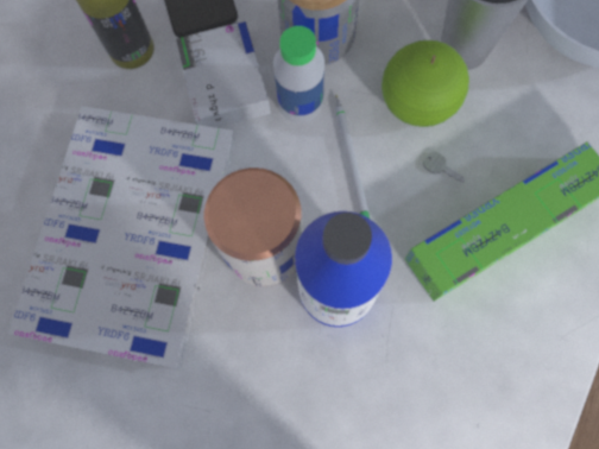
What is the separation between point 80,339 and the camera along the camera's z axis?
515 mm

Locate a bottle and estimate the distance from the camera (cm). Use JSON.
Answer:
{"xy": [107, 4], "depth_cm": 51.2}

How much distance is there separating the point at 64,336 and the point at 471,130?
42.0cm

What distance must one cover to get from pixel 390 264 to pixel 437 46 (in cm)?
22.5

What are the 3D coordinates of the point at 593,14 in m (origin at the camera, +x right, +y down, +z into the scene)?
(0.295, -0.211, 0.607)

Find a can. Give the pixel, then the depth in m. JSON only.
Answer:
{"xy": [256, 225], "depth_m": 0.443}

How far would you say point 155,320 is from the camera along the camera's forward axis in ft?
1.700

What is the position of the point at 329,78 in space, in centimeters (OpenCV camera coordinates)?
(3.0, -14.6, 59.9)

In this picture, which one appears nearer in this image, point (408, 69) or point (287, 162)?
point (408, 69)

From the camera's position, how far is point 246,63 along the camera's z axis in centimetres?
57.5

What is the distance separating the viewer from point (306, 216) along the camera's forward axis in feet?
1.834

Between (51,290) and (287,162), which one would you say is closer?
(51,290)

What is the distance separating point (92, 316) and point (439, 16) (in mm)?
450

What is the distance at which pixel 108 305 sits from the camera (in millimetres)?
523

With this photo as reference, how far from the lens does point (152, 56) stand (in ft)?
2.009

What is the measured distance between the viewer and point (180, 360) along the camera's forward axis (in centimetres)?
52.3

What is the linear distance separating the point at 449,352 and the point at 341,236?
215 mm

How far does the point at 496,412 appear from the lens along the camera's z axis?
1.661 ft
